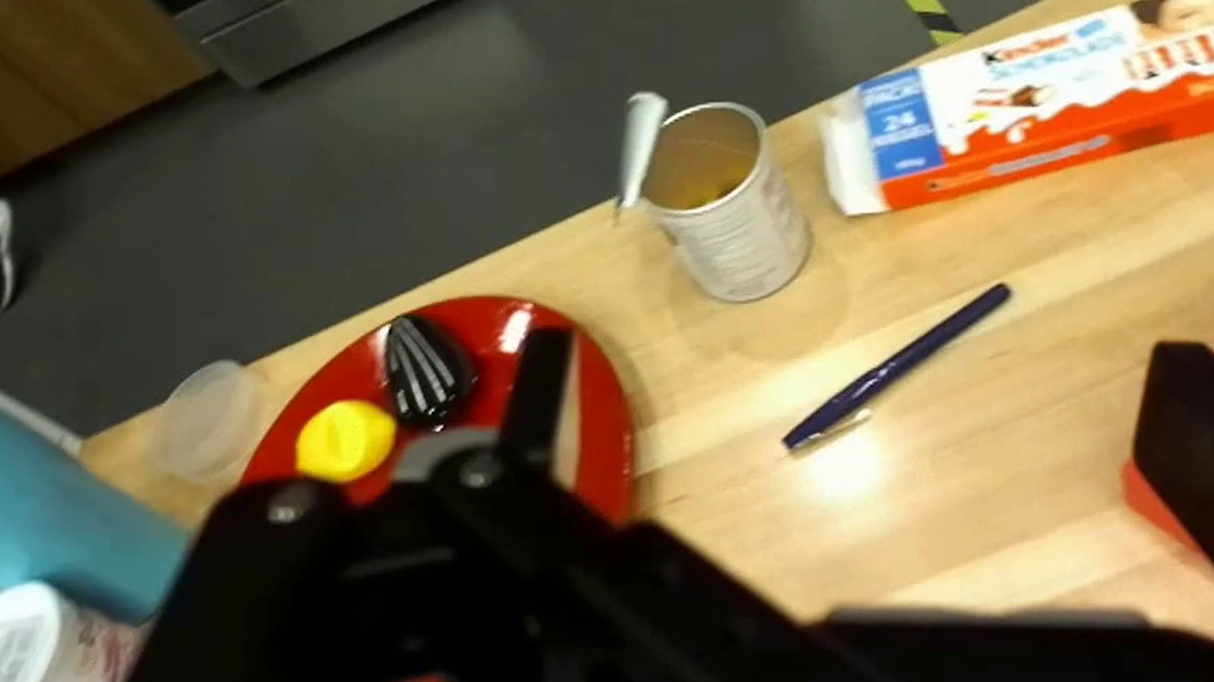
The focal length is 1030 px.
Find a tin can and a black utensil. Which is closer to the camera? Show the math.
Tin can: at (744, 231), depth ≈ 54.9 cm
Black utensil: at (429, 371), depth ≈ 62.0 cm
Depths: 54.9 < 62.0
Closer to the camera: tin can
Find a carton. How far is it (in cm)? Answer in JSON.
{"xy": [1110, 82], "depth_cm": 56.5}
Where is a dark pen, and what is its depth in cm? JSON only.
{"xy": [898, 367], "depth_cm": 53.9}
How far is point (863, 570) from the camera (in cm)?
49.5
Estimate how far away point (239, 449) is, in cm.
67.8
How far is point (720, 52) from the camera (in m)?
2.439
